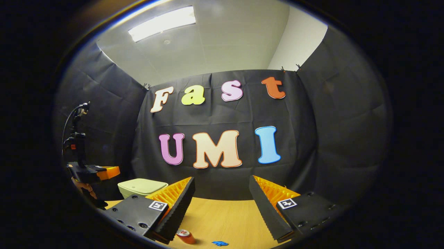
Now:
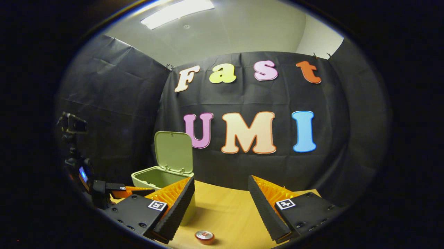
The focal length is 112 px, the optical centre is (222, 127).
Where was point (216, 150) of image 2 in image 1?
[188, 166]
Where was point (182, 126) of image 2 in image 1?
[158, 145]
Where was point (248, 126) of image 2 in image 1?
[215, 144]
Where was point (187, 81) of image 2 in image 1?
[162, 102]
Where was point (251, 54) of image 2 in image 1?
[220, 75]
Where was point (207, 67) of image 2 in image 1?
[180, 89]
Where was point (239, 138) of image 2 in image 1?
[208, 155]
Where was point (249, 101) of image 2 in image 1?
[216, 121]
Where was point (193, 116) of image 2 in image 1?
[167, 136]
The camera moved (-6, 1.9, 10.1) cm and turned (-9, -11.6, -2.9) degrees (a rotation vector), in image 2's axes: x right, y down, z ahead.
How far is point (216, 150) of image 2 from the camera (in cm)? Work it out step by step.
Match in image 1: (188, 166)
Lens distortion: too large to triangulate
Depth by eye ≈ 74.8 cm
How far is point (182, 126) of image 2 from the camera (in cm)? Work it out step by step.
Match in image 1: (158, 145)
Lens distortion: too large to triangulate
Depth by eye ≈ 87.7 cm
